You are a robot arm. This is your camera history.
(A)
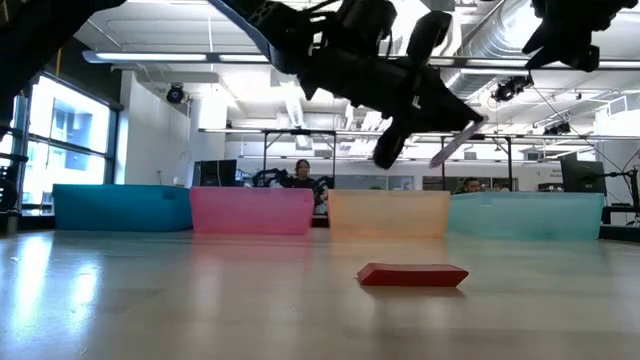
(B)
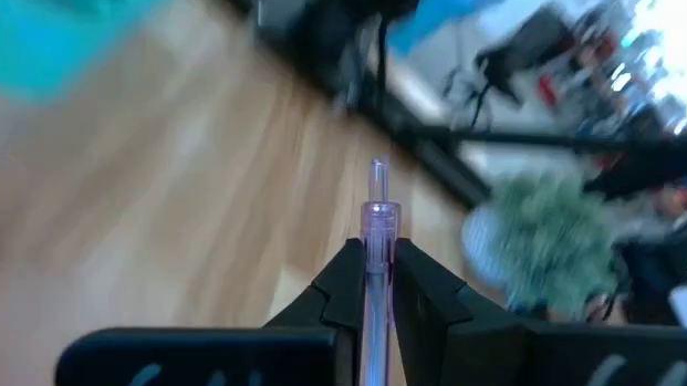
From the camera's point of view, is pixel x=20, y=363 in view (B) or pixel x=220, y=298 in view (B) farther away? Pixel x=220, y=298 in view (B), I'd say.
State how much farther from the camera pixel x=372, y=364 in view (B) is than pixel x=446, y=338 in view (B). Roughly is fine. It's 3 cm deeper.
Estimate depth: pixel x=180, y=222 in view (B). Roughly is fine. Depth: 21 cm.
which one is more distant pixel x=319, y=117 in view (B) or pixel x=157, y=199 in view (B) Pixel x=319, y=117 in view (B) is the farther one.
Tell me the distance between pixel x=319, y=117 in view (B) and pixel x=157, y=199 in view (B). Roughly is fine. My estimate is 17 cm.
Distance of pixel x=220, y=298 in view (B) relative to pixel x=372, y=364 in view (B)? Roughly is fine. approx 14 cm
